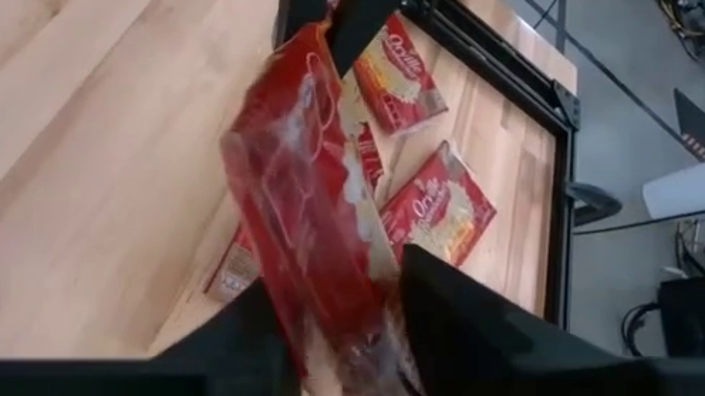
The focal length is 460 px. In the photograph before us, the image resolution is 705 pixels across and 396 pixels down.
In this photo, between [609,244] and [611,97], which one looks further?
[611,97]

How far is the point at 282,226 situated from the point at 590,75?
3.314m

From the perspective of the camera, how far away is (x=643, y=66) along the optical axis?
349.9cm

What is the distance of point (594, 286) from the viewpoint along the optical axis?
7.268 ft

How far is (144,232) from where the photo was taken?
0.323 metres

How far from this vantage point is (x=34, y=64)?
313mm

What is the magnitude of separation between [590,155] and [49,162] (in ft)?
9.104

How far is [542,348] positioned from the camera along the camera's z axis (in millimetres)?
63

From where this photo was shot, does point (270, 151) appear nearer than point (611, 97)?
Yes

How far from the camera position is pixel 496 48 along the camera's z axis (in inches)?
25.54

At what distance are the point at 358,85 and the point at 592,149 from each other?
2.526m

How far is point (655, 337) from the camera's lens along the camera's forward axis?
7.677 feet

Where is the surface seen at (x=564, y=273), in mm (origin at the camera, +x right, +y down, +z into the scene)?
(252, 89, 574)

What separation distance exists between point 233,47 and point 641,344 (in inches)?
97.27

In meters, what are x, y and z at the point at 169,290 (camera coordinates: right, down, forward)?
(-0.130, 0.066, 0.321)

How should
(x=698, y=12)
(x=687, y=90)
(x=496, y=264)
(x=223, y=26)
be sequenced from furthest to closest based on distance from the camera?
(x=698, y=12), (x=687, y=90), (x=496, y=264), (x=223, y=26)

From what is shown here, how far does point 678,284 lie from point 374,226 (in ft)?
9.066

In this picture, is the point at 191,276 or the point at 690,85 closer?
the point at 191,276

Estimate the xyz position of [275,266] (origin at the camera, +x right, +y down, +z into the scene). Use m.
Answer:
(-0.014, 0.012, 0.083)

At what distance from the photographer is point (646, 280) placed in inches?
97.96

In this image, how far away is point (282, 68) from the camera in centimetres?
8.9

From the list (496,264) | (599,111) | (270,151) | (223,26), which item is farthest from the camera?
(599,111)

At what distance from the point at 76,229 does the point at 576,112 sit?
2.208 feet
